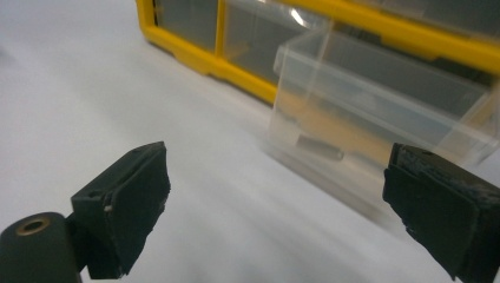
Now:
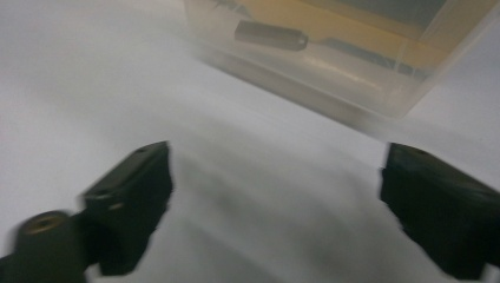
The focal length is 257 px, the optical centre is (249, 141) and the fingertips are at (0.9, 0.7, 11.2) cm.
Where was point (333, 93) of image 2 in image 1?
[358, 193]
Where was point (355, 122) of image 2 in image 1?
[373, 216]
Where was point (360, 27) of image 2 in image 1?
[381, 153]
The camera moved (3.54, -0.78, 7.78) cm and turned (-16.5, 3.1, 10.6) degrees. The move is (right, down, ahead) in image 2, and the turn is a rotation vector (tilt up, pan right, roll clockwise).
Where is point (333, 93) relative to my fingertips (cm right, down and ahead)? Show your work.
Same point in image 1: (358, 193)
Lens distortion: small, but the point shifts too little to triangulate reliably
Depth ≈ 15.4 cm
Right of the camera = (x - centre x) × depth / focal length = (333 - 249) × 15.4 / 257 = 5.0 cm
Down from the camera = (y - centre y) × depth / focal length = (93 - 141) × 15.4 / 257 = -2.9 cm
From the fingertips = (right, down, depth) - fingertips = (5.0, -2.9, 15.4) - (0.9, 0.7, 11.2) = (4.1, -3.6, 4.2) cm
Would the fingertips close on that exact spot? no
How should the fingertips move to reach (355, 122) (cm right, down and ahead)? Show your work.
Same point in image 1: (373, 216)
Lens distortion: small
Corrected for the turn = (373, 216) rotated by (16.5, -3.1, -10.6) degrees = (357, 118)
Disparity in y = 118 - 122 = -4 px, too small to triangulate
Depth ≈ 14.4 cm
Right of the camera = (x - centre x) × depth / focal length = (355 - 249) × 14.4 / 257 = 5.9 cm
Down from the camera = (y - centre y) × depth / focal length = (122 - 141) × 14.4 / 257 = -1.1 cm
From the fingertips = (right, down, depth) - fingertips = (5.9, -1.1, 14.4) - (0.9, 0.7, 11.2) = (5.0, -1.8, 3.2) cm
Would the fingertips close on that exact spot? no
